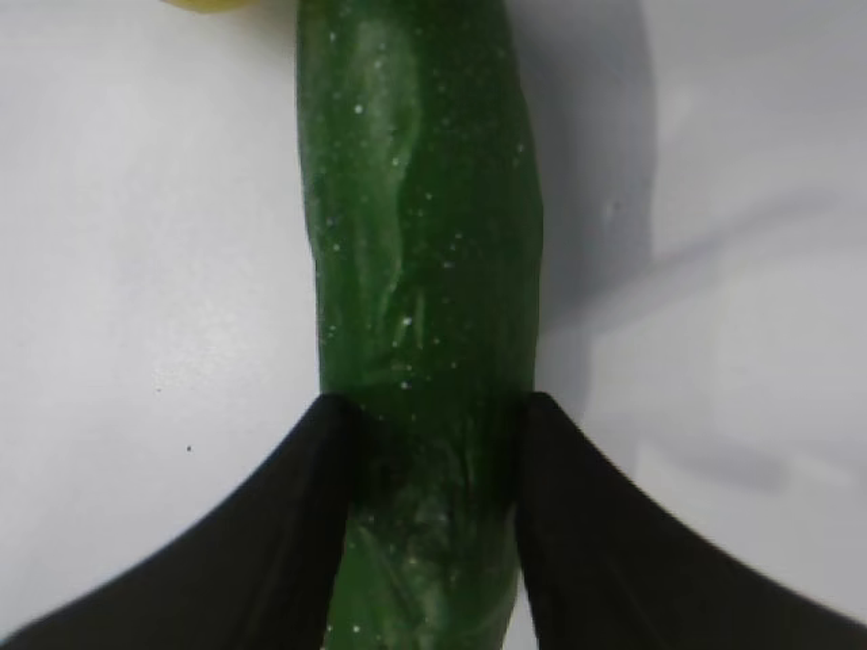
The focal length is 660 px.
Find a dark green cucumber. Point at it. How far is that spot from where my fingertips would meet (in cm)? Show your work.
Where the fingertips would meet: at (430, 439), depth ≈ 12.1 cm
Dark green cucumber: at (423, 203), depth ≈ 10.9 cm
Forward = object depth - fingertip depth = 10.9 - 12.1 = -1.2 cm
Right of the fingertips ≈ -0.1 cm
Down from the fingertips ≈ -4.1 cm
Straight-line distance = sqrt(forward^2 + right^2 + down^2) = sqrt((-1.2)^2 + (-0.1)^2 + (-4.1)^2) = 4.3 cm
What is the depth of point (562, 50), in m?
0.144
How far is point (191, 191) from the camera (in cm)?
17.2
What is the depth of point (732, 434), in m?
0.146
